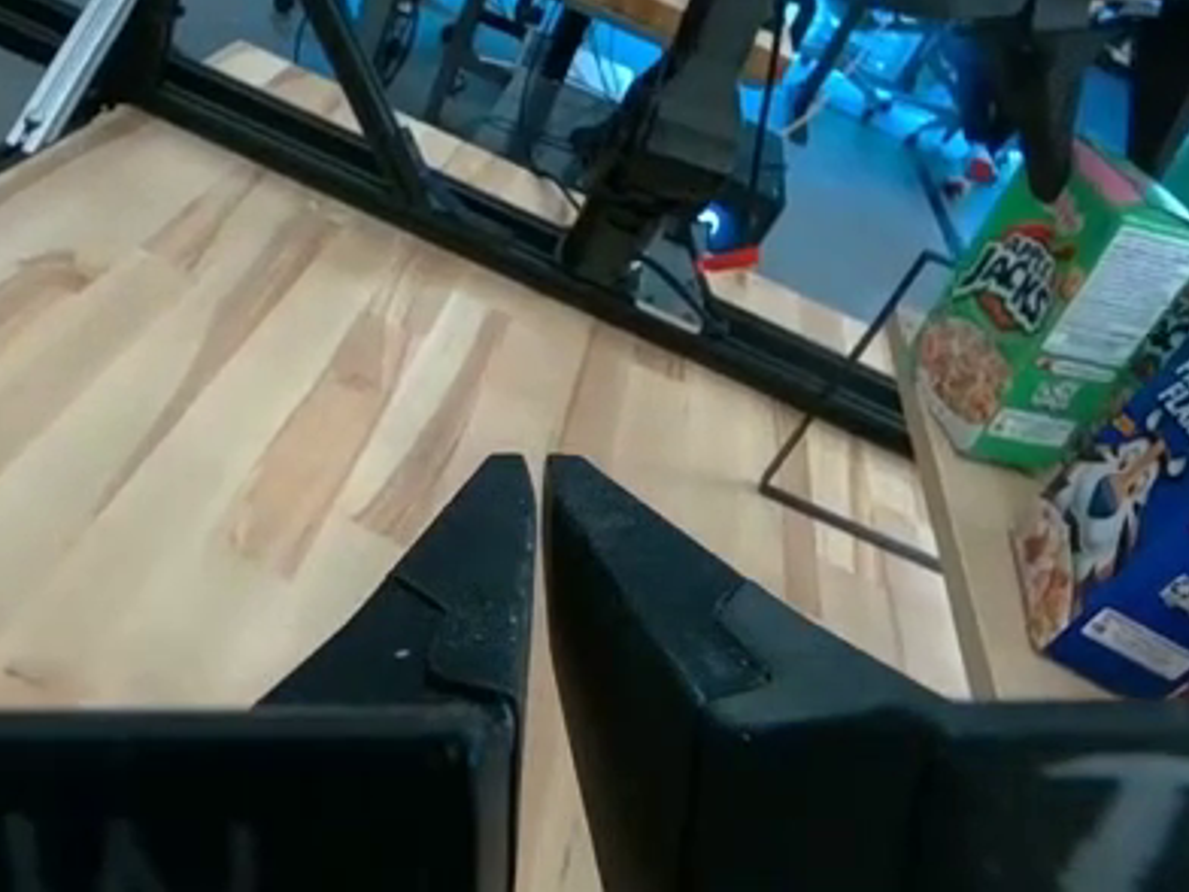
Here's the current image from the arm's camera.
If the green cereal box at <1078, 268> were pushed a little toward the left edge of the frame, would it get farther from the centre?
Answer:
no
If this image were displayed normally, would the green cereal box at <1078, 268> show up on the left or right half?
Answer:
right
